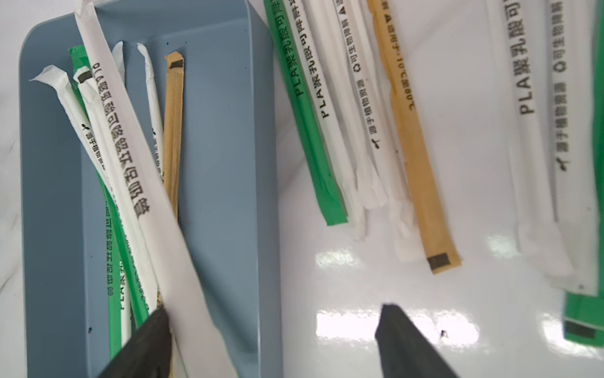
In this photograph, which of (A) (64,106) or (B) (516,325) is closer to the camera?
(B) (516,325)

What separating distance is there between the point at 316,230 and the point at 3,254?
31.5 centimetres

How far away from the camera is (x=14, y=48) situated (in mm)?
275

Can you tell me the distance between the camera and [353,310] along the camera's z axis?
0.612ft

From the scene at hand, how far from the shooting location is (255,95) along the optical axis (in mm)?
158

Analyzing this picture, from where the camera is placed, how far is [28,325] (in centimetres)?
22.9

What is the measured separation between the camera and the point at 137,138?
109 mm

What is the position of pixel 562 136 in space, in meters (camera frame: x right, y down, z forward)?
(0.105, -0.021, 0.142)

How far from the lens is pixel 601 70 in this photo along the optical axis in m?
0.14

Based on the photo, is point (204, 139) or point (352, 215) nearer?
point (352, 215)

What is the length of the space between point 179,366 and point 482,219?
5.41 inches

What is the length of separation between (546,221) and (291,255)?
4.70 inches

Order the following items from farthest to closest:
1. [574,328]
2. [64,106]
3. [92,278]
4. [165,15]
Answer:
[92,278], [64,106], [165,15], [574,328]

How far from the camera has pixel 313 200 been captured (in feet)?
0.62

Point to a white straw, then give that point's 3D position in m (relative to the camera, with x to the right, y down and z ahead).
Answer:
(139, 148), at (-0.055, -0.013, 0.107)

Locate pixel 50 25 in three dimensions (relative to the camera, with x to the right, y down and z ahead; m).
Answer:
(-0.169, -0.101, 0.198)

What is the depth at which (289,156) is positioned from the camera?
0.19 m

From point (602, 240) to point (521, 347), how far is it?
54 millimetres
